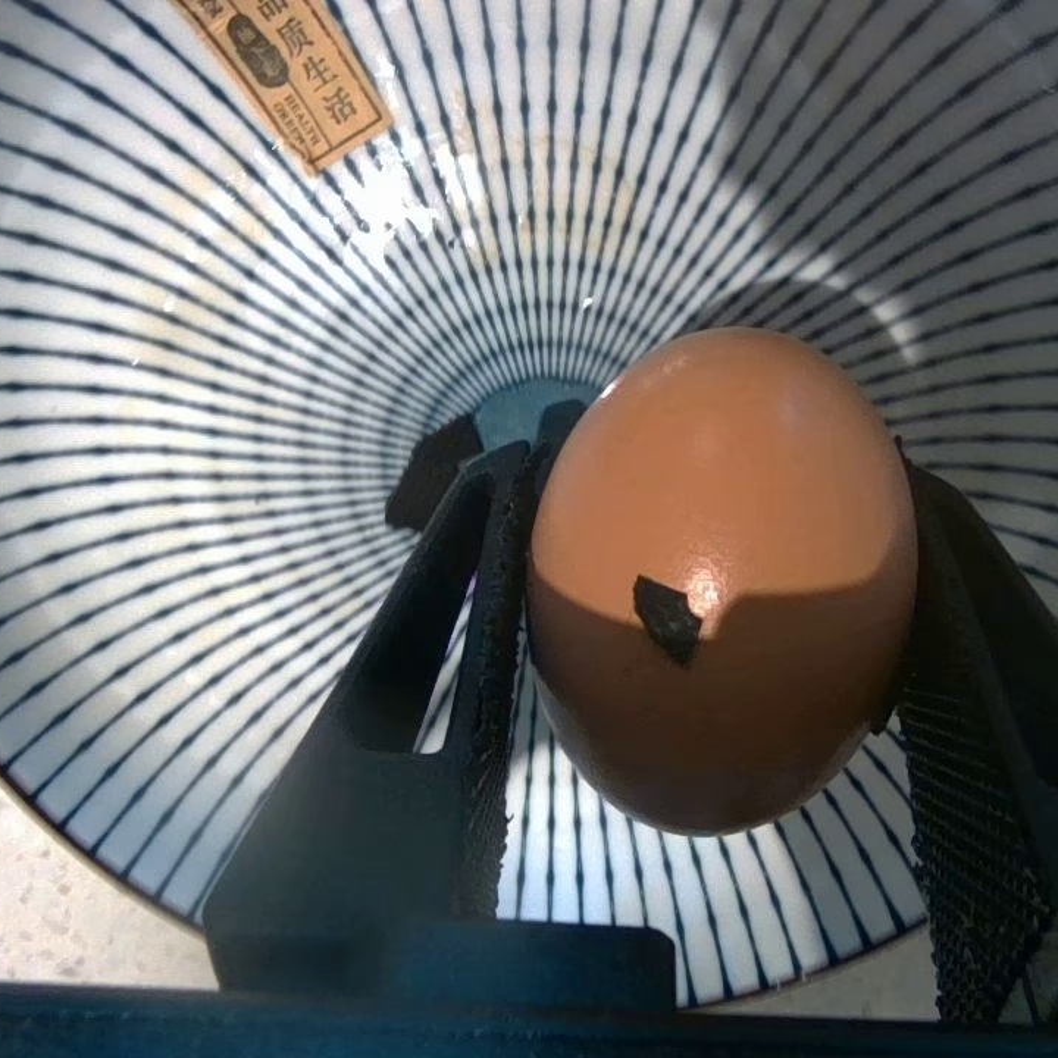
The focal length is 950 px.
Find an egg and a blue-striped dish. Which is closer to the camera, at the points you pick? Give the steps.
Egg: at (726, 545), depth ≈ 8.5 cm
Blue-striped dish: at (159, 332), depth ≈ 13.7 cm
Comparison: 8.5 < 13.7
Closer to the camera: egg
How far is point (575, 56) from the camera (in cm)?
12.5
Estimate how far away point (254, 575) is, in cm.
15.4
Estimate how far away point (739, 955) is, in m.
0.16
